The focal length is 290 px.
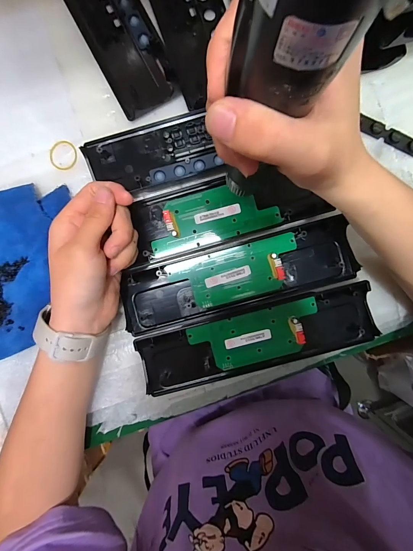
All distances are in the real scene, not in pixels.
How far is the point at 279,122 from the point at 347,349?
0.275m

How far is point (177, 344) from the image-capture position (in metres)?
0.309

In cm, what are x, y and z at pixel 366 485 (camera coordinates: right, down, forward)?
(11.6, 15.2, 20.7)

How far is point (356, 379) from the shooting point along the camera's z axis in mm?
1103

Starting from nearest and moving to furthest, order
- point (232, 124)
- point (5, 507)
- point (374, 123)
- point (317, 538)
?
point (232, 124) → point (317, 538) → point (5, 507) → point (374, 123)

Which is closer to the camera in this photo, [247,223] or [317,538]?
[317,538]

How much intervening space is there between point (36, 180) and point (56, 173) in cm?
2.3

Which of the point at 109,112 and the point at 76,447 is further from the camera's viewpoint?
the point at 109,112

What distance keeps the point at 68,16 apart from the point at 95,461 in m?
0.926

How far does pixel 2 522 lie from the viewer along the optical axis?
255 mm

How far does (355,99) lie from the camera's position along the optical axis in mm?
144

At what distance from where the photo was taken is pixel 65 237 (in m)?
0.224

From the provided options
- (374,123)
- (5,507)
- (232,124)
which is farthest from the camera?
(374,123)

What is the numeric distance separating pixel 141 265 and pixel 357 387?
1120mm

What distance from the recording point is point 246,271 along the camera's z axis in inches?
11.84

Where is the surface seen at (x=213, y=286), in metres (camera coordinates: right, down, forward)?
(0.007, 0.011, 0.302)

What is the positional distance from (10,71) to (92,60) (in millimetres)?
89

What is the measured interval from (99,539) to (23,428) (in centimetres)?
12.3

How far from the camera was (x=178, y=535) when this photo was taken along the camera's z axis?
0.222 m

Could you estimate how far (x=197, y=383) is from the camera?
1.005ft

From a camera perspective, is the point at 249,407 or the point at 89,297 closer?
the point at 89,297

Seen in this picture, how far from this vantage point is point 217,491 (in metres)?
0.247

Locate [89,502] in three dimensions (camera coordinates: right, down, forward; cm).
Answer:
(-43.5, 84.3, 106.1)
